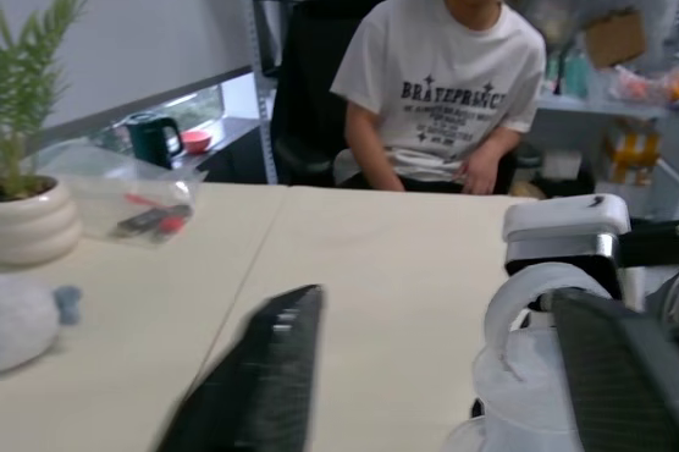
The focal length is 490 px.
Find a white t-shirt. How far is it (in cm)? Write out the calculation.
Pixel: (446, 87)
Edge pixels: (378, 128), (518, 15)
Size in pixels = √((518 − 378)² + (128 − 15)²) = 180 px
Real size ≈ 42.0 cm
Depth = focal length × real size ÷ size in pixels = 490 × 42.0 ÷ 180 = 114.3 cm
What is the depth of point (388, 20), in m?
1.08
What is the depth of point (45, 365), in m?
0.39
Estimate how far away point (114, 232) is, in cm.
56.7
